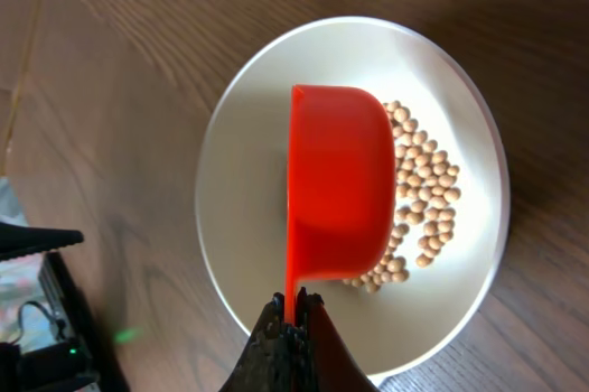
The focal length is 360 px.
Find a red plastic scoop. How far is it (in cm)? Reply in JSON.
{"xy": [339, 180], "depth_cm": 9.2}
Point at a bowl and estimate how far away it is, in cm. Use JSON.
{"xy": [360, 52], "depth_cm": 16.7}
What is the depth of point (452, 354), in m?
0.23
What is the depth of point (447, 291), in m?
0.17
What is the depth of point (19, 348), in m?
0.47
